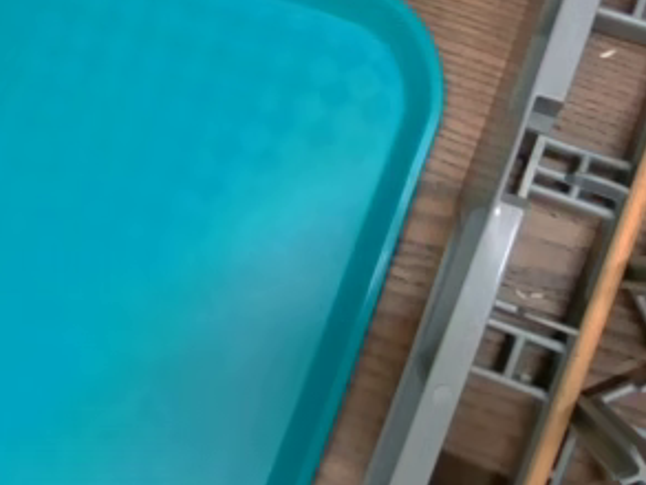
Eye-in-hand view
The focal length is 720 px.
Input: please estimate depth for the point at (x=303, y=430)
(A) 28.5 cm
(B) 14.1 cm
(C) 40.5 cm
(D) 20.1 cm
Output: A
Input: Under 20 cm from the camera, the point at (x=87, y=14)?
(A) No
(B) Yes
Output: A
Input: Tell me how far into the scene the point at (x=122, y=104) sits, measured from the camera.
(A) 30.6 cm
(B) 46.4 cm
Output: A
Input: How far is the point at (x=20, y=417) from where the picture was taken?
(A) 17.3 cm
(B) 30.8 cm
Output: B
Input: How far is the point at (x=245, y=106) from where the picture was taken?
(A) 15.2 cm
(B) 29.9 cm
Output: B
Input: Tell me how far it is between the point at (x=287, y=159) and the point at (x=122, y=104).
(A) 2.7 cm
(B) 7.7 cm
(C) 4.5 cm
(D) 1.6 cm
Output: B
